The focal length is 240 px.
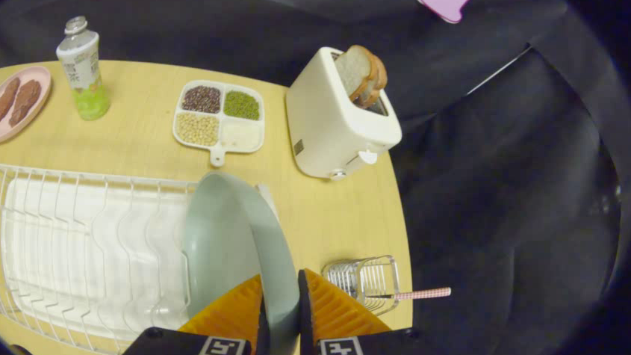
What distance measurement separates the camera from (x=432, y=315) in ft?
2.304

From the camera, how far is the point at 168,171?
333mm

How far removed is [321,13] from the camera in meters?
0.423

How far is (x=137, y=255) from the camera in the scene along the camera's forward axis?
0.252 metres

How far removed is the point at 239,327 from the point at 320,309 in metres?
0.040

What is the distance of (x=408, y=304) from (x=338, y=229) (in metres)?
0.313

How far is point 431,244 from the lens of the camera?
823 millimetres

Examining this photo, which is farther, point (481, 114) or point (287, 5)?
point (481, 114)

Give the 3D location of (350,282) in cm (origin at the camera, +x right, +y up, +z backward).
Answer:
(6.3, -19.8, -36.2)

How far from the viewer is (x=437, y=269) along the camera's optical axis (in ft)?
2.509

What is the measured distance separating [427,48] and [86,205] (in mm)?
894

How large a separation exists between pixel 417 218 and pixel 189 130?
0.879 meters

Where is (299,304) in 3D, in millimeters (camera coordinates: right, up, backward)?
(-6, -74, -107)

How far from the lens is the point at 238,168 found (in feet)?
1.355

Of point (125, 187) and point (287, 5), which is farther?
point (287, 5)

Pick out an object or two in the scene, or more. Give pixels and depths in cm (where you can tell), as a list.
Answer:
- wire basket [364, 279]
- bench [341, 220]: 48.2 cm
- pale green plate [222, 235]
- spoon [420, 293]
- white dish rack [65, 249]

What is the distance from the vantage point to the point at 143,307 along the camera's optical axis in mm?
215

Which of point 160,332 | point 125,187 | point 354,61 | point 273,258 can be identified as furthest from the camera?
point 354,61
